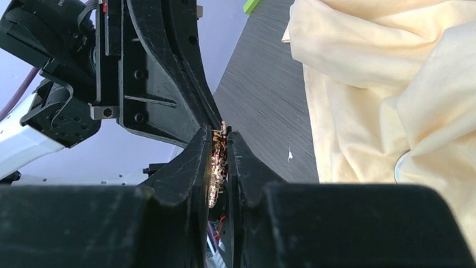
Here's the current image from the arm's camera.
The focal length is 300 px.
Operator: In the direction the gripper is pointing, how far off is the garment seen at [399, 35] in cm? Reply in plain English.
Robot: Measured along the approach axis, the fingertips are short of the garment by 15.0 centimeters.
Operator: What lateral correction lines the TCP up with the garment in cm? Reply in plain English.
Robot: In the left-right direction, the garment is displaced from the claw by 17.0 centimeters right.
